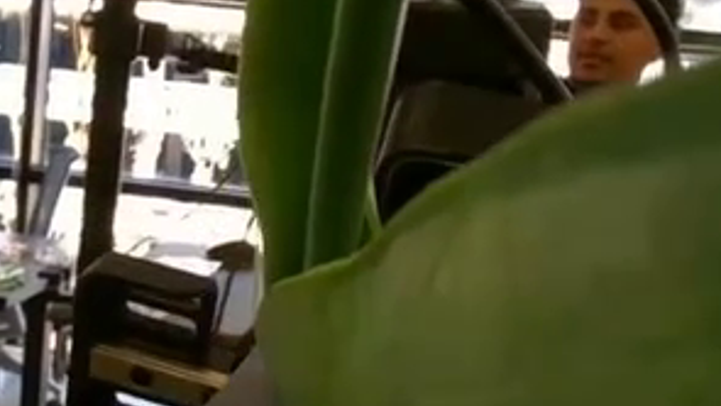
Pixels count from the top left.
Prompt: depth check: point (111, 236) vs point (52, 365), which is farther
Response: Point (52, 365).

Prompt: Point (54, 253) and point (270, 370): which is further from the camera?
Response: Point (54, 253).

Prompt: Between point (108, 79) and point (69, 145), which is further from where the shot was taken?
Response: Point (69, 145).

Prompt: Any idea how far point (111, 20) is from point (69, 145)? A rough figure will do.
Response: 96 in.

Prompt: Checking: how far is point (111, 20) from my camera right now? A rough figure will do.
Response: 37 in.

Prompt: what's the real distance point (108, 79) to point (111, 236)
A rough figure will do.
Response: 8 in.

